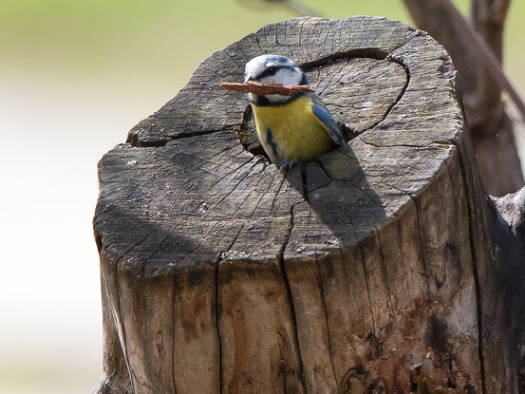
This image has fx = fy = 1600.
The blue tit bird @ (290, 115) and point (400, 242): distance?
14.5 centimetres

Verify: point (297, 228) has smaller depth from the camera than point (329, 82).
Yes

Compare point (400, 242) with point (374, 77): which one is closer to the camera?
Point (400, 242)

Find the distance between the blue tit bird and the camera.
96.0 centimetres

